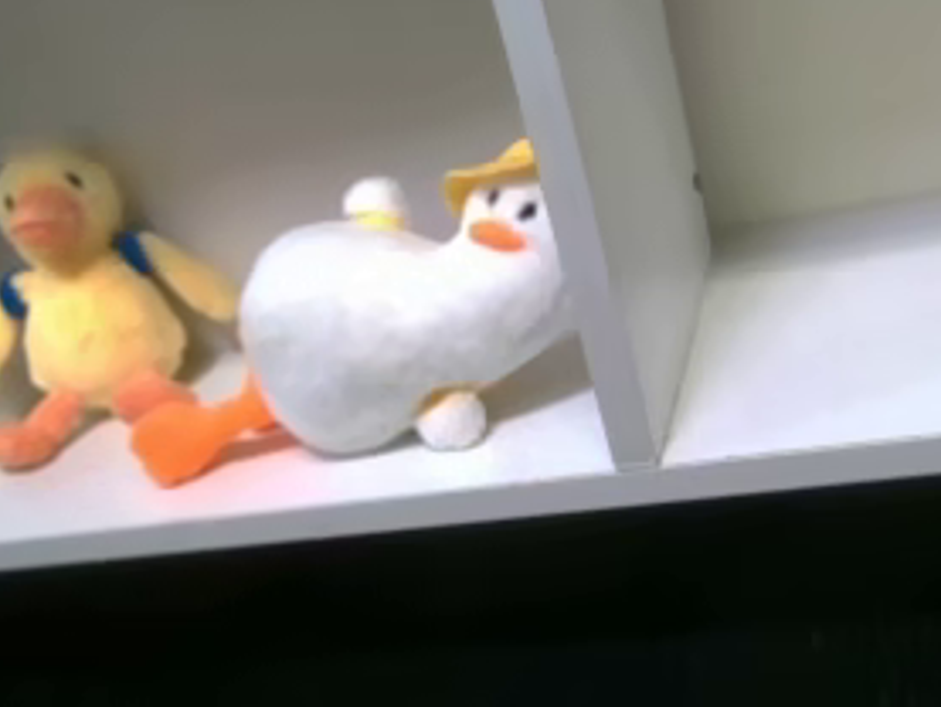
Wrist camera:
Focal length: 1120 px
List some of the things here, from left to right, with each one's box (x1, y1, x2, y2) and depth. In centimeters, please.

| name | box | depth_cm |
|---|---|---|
| white duck plush toy | [132, 139, 567, 486] | 34.4 |
| orange toy | [132, 374, 279, 486] | 39.6 |

